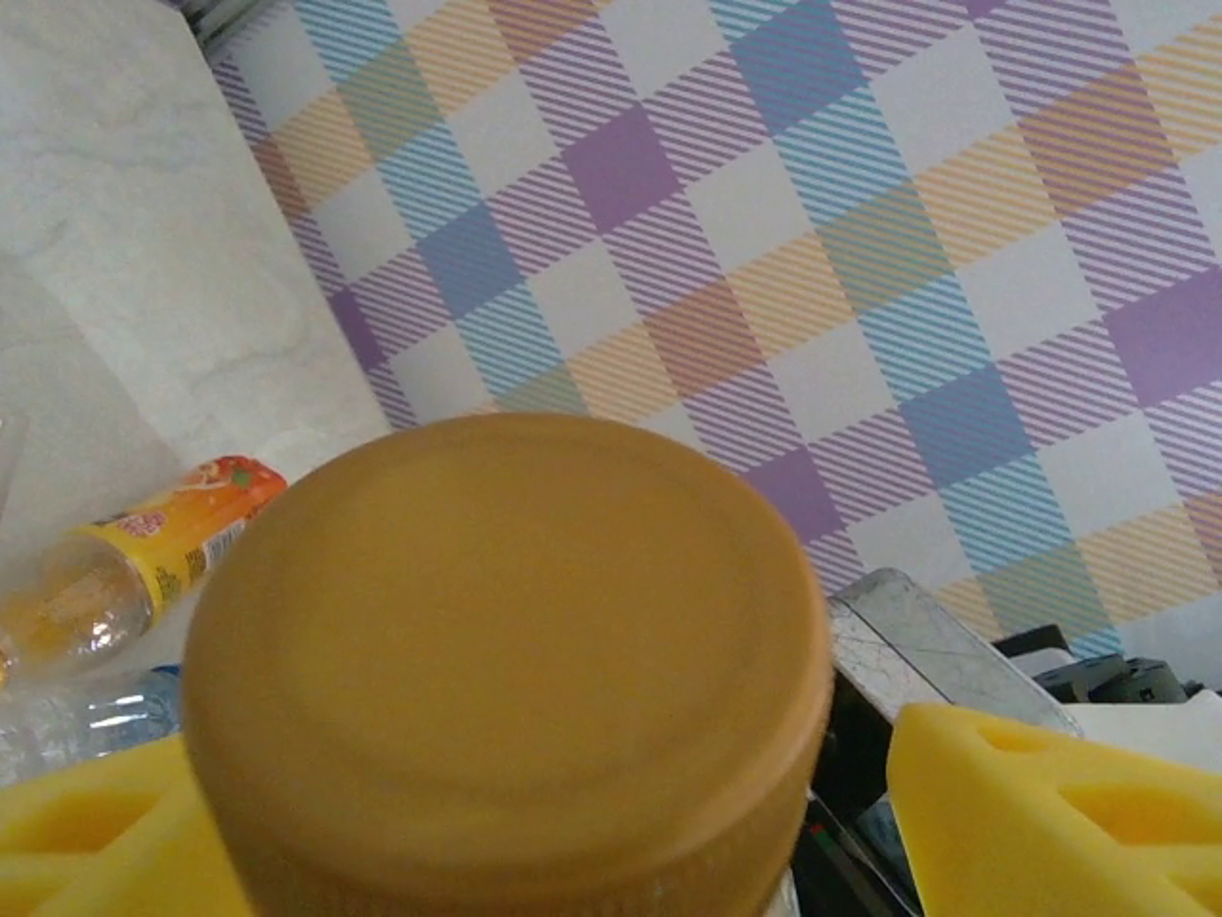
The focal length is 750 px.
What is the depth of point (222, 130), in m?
0.677
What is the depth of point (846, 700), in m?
0.120
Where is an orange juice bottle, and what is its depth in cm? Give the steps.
Position in the image: (121, 568)
Opposite edges: (90, 523), (166, 609)
Size in pixels = sqrt((166 - 90)^2 + (609 - 523)^2) = 115 px
Physical size ≈ 5.5 cm
Distance from the camera = focal length * physical size / size in pixels = 750 * 5.5 / 115 = 35.9 cm
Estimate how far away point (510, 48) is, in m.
0.703
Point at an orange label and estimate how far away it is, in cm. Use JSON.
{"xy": [176, 533], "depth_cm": 38.7}
